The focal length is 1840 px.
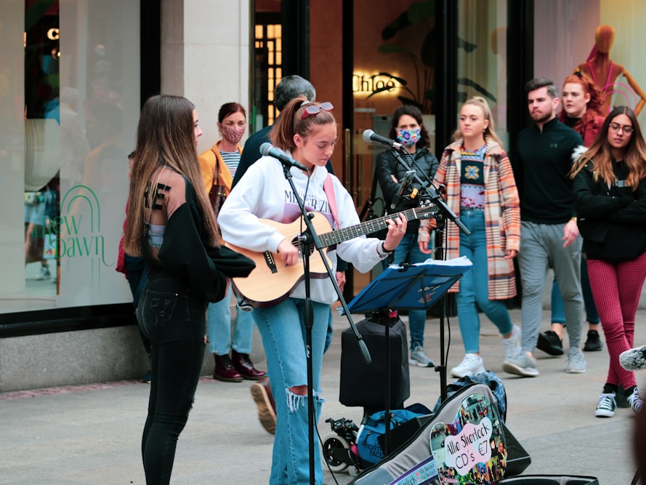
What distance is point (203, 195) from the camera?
762cm

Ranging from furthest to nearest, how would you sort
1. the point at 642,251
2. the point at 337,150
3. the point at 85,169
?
1. the point at 337,150
2. the point at 85,169
3. the point at 642,251

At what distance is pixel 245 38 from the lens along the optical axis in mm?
15196

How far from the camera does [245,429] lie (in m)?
11.5

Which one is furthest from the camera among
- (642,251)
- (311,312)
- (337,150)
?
(337,150)

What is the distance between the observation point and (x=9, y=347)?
1338cm

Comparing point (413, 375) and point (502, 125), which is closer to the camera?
point (413, 375)

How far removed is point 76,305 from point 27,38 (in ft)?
6.98

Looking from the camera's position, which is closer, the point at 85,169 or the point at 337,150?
the point at 85,169

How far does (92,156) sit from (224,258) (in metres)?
7.32

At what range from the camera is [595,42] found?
2343 centimetres

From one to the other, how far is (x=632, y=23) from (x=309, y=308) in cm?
1720

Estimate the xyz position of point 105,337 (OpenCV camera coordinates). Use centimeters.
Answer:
(-170, 74, 1436)

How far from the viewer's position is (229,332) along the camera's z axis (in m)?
14.4

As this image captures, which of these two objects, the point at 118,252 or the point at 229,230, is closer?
the point at 229,230

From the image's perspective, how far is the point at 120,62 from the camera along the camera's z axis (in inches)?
592

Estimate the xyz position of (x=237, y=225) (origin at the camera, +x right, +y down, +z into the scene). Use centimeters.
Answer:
(-38, -7, 818)

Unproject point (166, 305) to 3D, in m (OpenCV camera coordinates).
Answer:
(-0.63, 0.25, 7.39)

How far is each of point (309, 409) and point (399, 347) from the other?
6.66 feet

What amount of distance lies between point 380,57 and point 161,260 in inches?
603

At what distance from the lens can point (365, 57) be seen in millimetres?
22387

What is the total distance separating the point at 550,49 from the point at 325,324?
1513 centimetres

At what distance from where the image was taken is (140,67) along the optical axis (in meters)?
15.2
